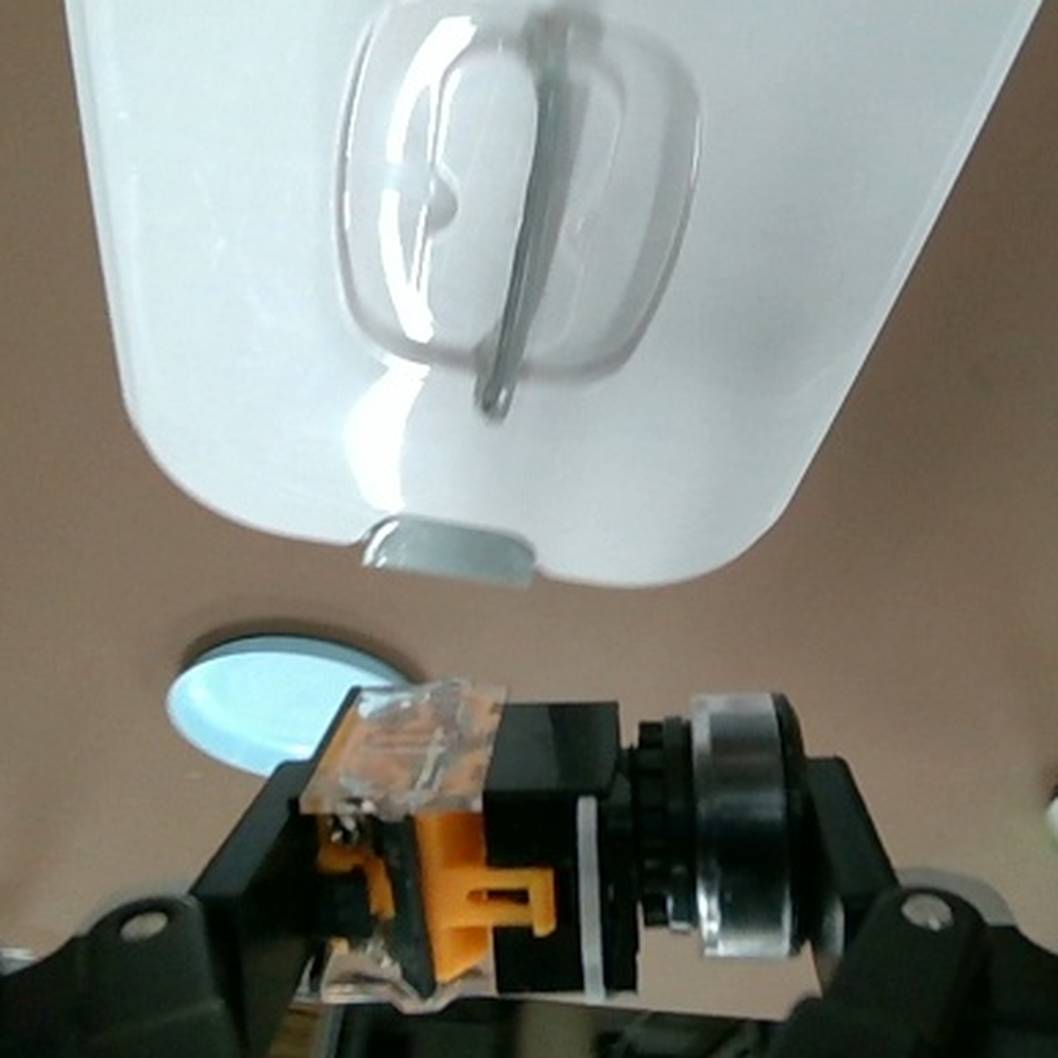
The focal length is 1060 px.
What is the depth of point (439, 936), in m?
0.13
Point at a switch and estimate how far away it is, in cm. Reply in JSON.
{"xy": [544, 851], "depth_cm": 13.1}
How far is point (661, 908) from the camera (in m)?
0.14
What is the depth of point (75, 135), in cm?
45.9
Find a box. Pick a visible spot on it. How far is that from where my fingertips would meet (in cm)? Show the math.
Where the fingertips would meet: pixel (561, 799), depth ≈ 16.4 cm
Box: pixel (845, 78), depth ≈ 27.3 cm
Ahead = object depth − fingertip depth = 27.3 − 16.4 = 10.9 cm
Right of the fingertips ≈ 6.6 cm
Down from the fingertips ≈ -14.6 cm
Straight-line distance = √(ahead² + right² + down²) = √(10.9² + 6.6² + (-14.6)²) = 19.4 cm
